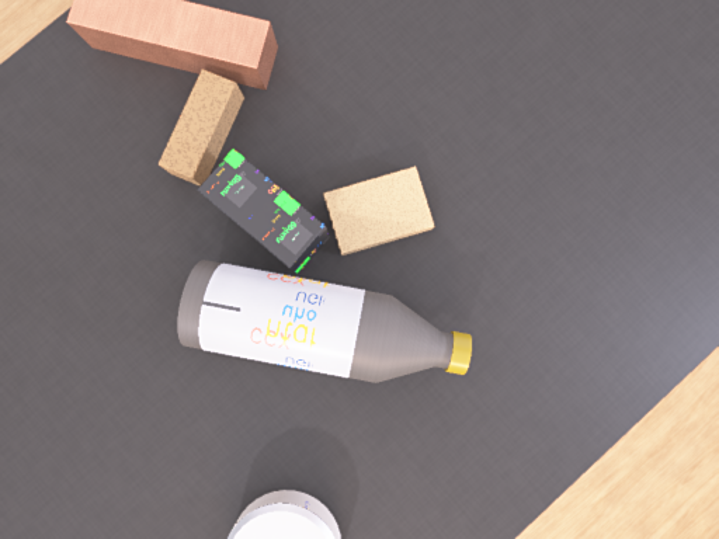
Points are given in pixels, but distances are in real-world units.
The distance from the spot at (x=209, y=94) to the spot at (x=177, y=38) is 47 mm.
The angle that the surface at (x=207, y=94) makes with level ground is 0°.
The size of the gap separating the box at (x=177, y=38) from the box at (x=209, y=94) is 7 mm.
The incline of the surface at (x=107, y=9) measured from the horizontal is 0°.
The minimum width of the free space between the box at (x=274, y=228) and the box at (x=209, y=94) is 18 mm.
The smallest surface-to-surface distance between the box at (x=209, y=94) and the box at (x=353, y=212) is 95 mm.
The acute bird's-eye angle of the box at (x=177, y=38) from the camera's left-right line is 14°.
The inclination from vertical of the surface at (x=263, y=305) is 75°.
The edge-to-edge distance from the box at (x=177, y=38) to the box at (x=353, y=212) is 104 mm.
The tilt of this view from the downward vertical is 5°.
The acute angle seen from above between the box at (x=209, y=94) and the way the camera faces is 23°.
